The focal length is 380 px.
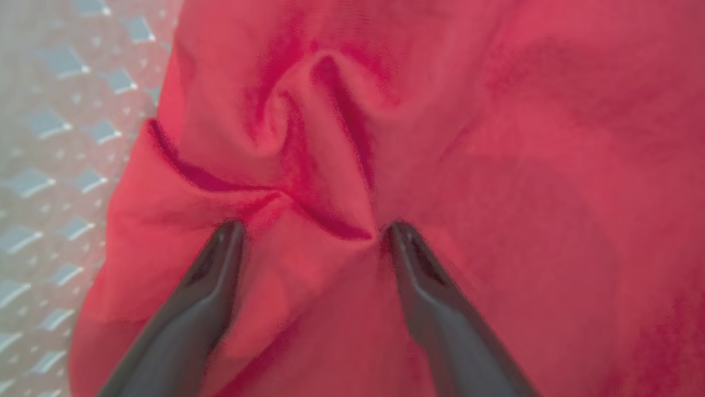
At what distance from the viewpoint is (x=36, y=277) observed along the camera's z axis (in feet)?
0.287

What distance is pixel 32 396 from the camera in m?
0.093

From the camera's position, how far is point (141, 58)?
92 millimetres

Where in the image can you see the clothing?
[531,132]

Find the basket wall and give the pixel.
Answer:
(35, 185)

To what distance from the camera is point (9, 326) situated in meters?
0.084

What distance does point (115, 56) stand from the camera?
85 millimetres

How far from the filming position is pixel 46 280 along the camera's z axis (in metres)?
0.091

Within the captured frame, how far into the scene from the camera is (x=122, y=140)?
97 millimetres

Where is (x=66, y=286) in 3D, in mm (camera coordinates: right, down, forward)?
(-78, 24, 97)

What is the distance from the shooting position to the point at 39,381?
9.5 cm
